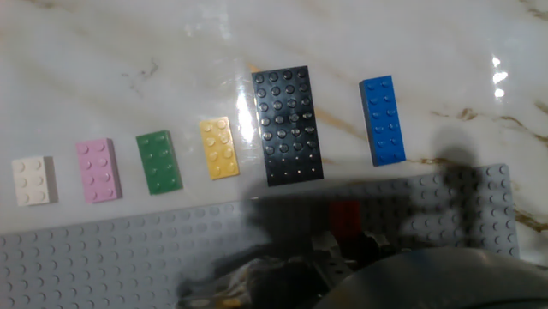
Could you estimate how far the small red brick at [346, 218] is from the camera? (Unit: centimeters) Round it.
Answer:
21
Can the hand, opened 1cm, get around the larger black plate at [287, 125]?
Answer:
No
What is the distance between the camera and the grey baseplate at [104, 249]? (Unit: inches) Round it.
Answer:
8
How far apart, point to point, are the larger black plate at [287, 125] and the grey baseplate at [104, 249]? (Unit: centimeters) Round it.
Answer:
12
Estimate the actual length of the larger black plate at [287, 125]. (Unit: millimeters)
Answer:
64
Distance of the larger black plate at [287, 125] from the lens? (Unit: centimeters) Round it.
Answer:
22
